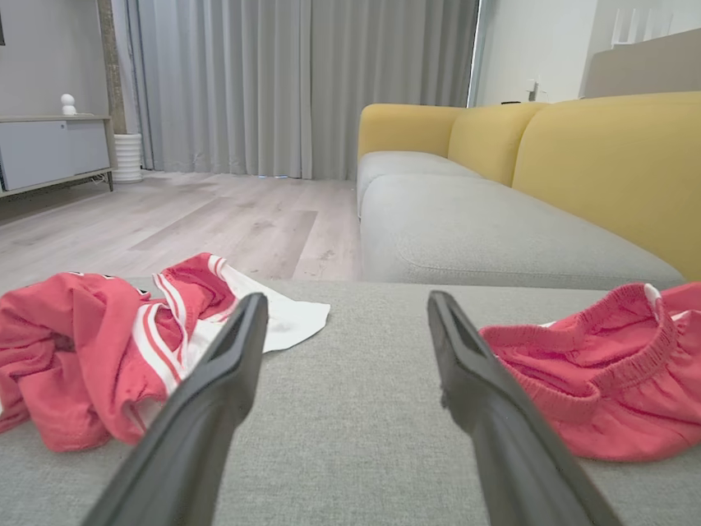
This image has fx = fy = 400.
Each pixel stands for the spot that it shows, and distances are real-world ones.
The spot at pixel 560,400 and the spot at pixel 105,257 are 5.6 ft apart.
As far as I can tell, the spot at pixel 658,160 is 2.9 ft from the camera.
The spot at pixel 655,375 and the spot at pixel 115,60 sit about 11.6 ft from each other.
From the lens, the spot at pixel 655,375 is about 0.9 ft away.
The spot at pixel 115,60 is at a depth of 9.3 ft.
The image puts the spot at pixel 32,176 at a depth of 6.6 ft.
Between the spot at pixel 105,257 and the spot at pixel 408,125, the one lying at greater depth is the spot at pixel 408,125.
